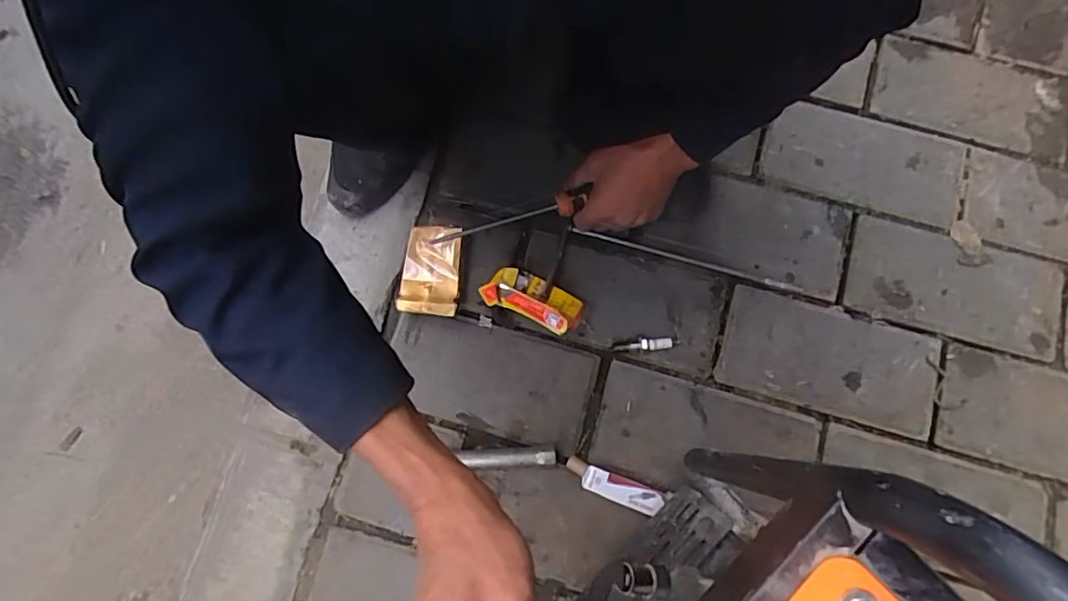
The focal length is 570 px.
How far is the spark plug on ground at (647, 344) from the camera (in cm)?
63.6
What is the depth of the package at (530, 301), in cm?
63.6
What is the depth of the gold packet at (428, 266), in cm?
65.1
